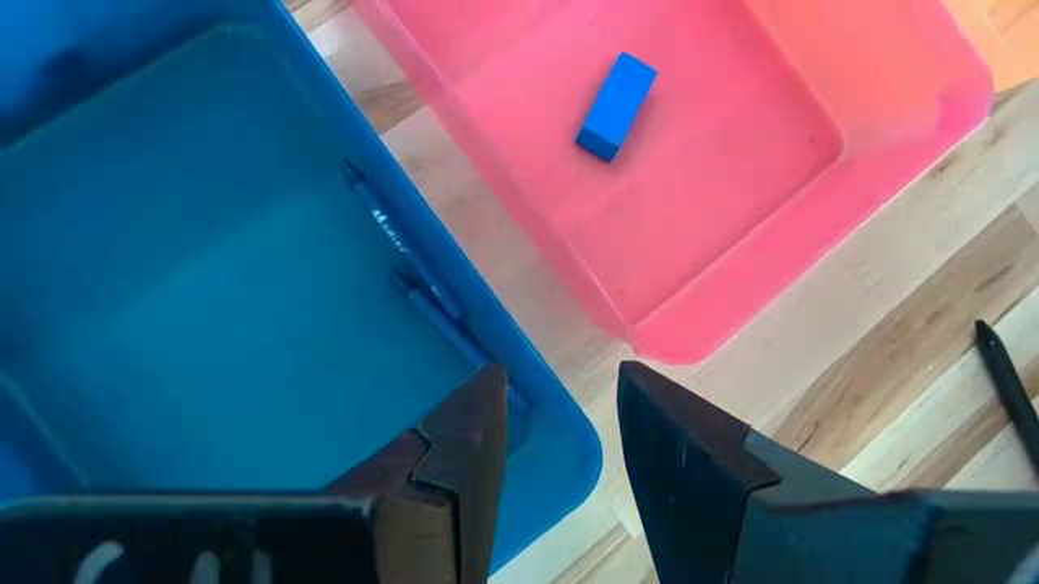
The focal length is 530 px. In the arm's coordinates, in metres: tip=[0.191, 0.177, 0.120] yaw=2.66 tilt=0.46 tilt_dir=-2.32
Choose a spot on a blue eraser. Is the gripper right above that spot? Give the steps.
Blue eraser: pixel (616, 107)
Spot straight below the gripper: (527, 372)
Gap right in the picture ≈ 0.050 m
Gap up in the picture ≈ 0.120 m
Picture right, in the arm's axes = (cos(yaw), sin(yaw)) = (cos(2.66), sin(2.66)) = (-0.886, 0.463)
Picture up, in the arm's axes = (-sin(yaw), cos(yaw)) = (-0.463, -0.886)
Move = gap right · picture right + gap up · picture up = 0.050 · (-0.886, 0.463) + 0.120 · (-0.463, -0.886) = (-0.100, -0.083) m
Target = tip + move = (0.191, 0.177) + (-0.100, -0.083) = (0.091, 0.094) m
Length of the move = √((-0.100)² + (-0.083)²) = 0.130 m
Lined up (within 0.02 m)? 0.130 ≥ 0.02, so no
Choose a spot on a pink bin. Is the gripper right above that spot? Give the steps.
Pink bin: pixel (780, 146)
Spot straight below the gripper: (527, 372)
Gap right in the picture ≈ 0.140 m
Gap up in the picture ≈ 0.109 m
Picture right, in the arm's axes = (cos(yaw), sin(yaw)) = (cos(2.66), sin(2.66)) = (-0.886, 0.463)
Picture up, in the arm's axes = (-sin(yaw), cos(yaw)) = (-0.463, -0.886)
Move = gap right · picture right + gap up · picture up = 0.140 · (-0.886, 0.463) + 0.109 · (-0.463, -0.886) = (-0.175, -0.032) m
Target = tip + move = (0.191, 0.177) + (-0.175, -0.032) = (0.016, 0.145) m
Length of the move = √((-0.175)² + (-0.032)²) = 0.178 m
Lined up (within 0.02 m)? 0.178 ≥ 0.02, so no
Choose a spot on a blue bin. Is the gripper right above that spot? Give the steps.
Blue bin: pixel (211, 274)
Spot straight below the gripper: (527, 372)
Gap right in the picture ≈ -0.129 m
Gap up in the picture ≈ 0.040 m
Picture right, in the arm's axes = (cos(yaw), sin(yaw)) = (cos(2.66), sin(2.66)) = (-0.886, 0.463)
Picture up, in the arm's axes = (-sin(yaw), cos(yaw)) = (-0.463, -0.886)
Move = gap right · picture right + gap up · picture up = -0.129 · (-0.886, 0.463) + 0.040 · (-0.463, -0.886) = (0.096, -0.095) m
Target = tip + move = (0.191, 0.177) + (0.096, -0.095) = (0.287, 0.082) m
Length of the move = √(0.096² + (-0.095)²) = 0.135 m
Lined up (within 0.02 m)? 0.135 ≥ 0.02, so no
